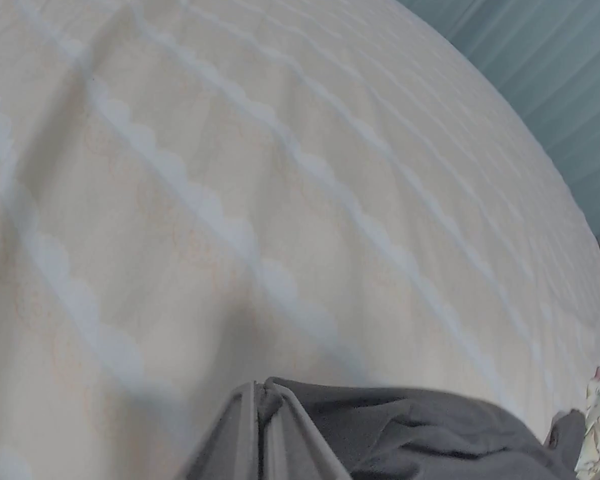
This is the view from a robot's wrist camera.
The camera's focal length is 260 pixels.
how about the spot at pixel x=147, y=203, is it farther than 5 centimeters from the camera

Yep

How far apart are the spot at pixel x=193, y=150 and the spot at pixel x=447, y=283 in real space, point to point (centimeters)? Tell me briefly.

Somewhere around 19.8 centimeters.

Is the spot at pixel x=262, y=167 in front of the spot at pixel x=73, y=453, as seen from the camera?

Nope

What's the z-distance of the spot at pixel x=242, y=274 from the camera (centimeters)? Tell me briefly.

The depth is 12.3 centimeters.

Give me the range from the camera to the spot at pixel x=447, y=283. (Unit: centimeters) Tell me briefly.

18.7 centimeters.

